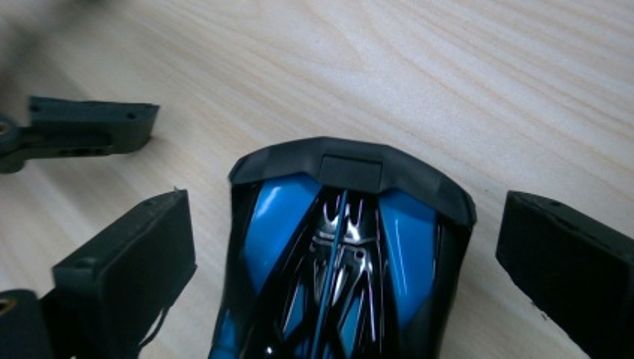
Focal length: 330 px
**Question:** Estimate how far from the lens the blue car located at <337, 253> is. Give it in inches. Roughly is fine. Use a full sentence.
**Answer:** In camera coordinates, the blue car located at <337, 253> has a depth of 3 in.

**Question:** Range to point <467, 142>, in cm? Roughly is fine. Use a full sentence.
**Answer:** In this image, the depth of point <467, 142> is roughly 12 cm.

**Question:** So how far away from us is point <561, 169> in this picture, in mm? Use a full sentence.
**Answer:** Point <561, 169> is at a depth of 113 mm.

